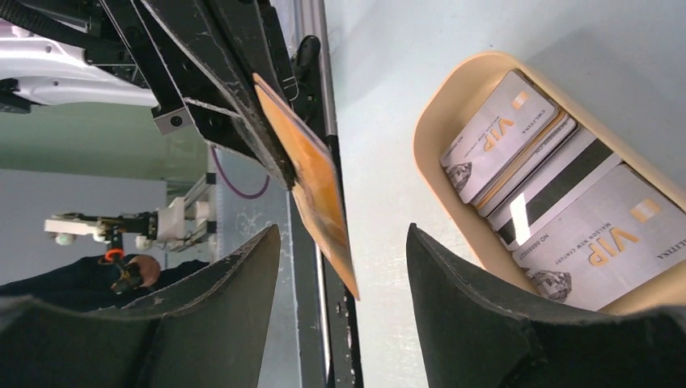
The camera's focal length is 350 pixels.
Prompt: In the approach direction, what's the distance between the fingertips and the tray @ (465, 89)? A rough figure will do.
Response: Roughly 15 cm.

Prompt: In the approach direction, what's the distance between the fingertips and the card @ (611, 242)? A rough figure will do.
Response: Roughly 2 cm.

Prompt: right shift needed to reach the card @ (611, 242)? Reply YES or NO.
Response: YES

Prompt: Give the horizontal offset in the image from the fingertips to the tray. A rough figure will do.
Response: 9 cm right, approximately.

